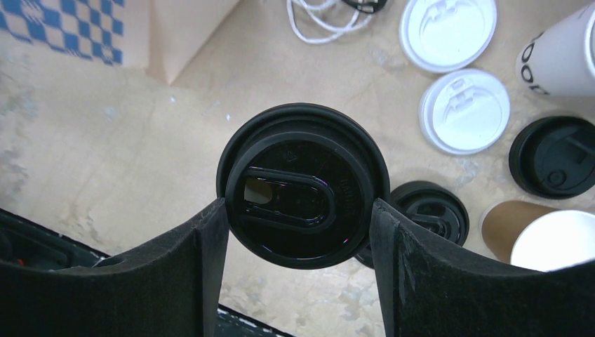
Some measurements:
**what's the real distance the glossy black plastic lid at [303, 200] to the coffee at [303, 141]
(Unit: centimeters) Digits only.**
2.8

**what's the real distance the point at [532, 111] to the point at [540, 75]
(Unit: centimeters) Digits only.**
5.9

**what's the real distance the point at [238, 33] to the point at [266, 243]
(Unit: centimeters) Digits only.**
27.8

